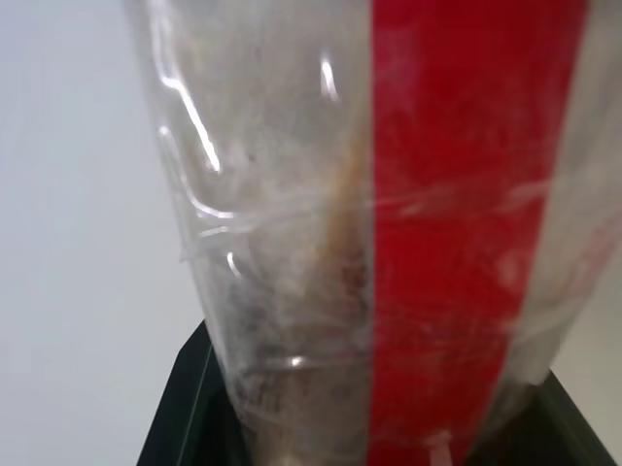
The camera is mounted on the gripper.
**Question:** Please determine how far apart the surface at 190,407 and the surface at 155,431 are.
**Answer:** Roughly 0.6 cm

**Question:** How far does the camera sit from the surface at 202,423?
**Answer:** Roughly 5.9 cm

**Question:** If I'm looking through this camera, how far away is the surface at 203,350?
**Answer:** Roughly 6.9 cm

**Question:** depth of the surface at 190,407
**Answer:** Roughly 6.0 cm

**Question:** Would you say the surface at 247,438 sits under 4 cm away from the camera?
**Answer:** No

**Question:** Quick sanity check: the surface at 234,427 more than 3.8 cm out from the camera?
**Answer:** Yes

